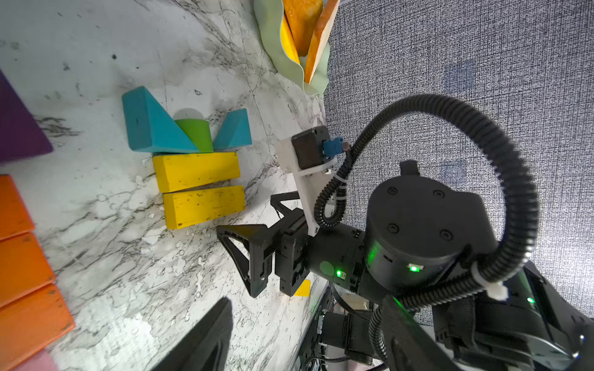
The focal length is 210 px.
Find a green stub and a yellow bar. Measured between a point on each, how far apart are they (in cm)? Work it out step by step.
Green stub: pixel (196, 129), depth ≈ 19.4 cm
Yellow bar: pixel (182, 172), depth ≈ 18.2 cm
Gap across the image ≈ 3.9 cm
Depth gap = 19.4 − 18.2 = 1.2 cm
Distance = √(gap across the image² + depth gap²) = √(3.9² + 1.2²) = 4.1 cm
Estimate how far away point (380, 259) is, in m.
0.118
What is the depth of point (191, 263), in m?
0.203
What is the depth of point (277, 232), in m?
0.176
